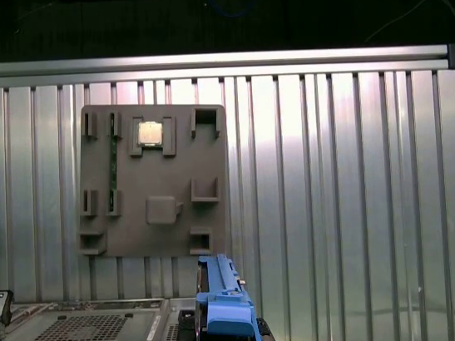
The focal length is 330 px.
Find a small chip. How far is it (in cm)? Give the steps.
Pixel: (150, 130)
Edges: (150, 121), (150, 145)
Apparent size = 145 − 121 = 24 px
Actual size ≈ 3.4 cm
Distance from the camera = focal length × actual size / apparent size = 330 × 3.4 / 24 = 46.8 cm
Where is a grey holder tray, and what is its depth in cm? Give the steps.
Pixel: (153, 160)
Edges: (153, 106), (153, 255)
Apparent size = 255 − 106 = 149 px
Actual size ≈ 21.3 cm
Distance from the camera = focal length × actual size / apparent size = 330 × 21.3 / 149 = 47.2 cm
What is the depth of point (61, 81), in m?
0.479
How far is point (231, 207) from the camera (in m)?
0.476
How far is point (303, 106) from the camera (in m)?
0.481
